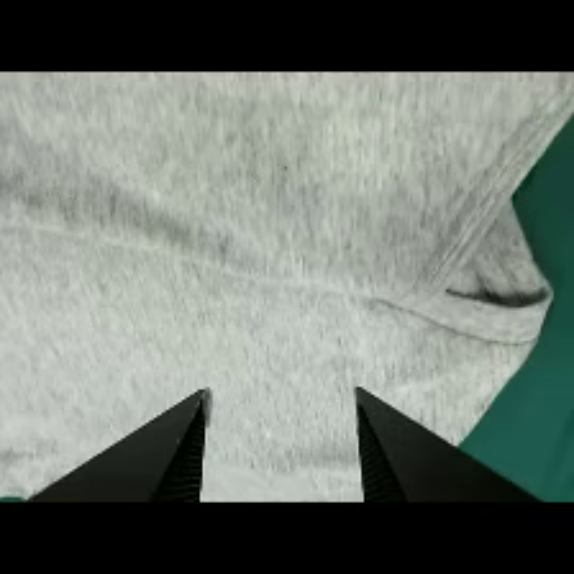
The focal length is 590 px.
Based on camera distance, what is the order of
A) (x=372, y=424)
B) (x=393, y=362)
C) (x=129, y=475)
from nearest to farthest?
(x=129, y=475), (x=372, y=424), (x=393, y=362)

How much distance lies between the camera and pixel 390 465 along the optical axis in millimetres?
138

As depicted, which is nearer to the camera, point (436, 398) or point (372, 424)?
point (372, 424)

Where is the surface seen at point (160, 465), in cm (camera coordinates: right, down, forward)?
(-1.8, 2.9, 11.7)

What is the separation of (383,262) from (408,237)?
13 mm

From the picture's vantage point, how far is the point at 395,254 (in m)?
0.22

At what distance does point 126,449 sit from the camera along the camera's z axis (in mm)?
123

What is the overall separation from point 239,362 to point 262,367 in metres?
0.01

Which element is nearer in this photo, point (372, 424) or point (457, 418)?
point (372, 424)

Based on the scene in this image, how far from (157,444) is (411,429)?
0.197 feet

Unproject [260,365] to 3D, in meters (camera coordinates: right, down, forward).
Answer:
(0.005, 0.020, 0.259)

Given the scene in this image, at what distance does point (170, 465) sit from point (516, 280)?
15.3 centimetres

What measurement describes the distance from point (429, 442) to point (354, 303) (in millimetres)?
108

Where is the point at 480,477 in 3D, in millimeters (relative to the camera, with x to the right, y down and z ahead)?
(45, 31, 115)

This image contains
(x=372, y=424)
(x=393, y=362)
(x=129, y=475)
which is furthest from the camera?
(x=393, y=362)

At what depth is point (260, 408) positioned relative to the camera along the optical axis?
271mm

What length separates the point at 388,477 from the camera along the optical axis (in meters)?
0.14

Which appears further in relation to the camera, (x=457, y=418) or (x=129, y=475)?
(x=457, y=418)

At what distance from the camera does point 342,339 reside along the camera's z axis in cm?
24.4

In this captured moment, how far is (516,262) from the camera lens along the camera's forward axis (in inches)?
8.37

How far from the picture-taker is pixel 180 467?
133mm

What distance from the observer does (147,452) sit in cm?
12.2

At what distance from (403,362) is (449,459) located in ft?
0.41
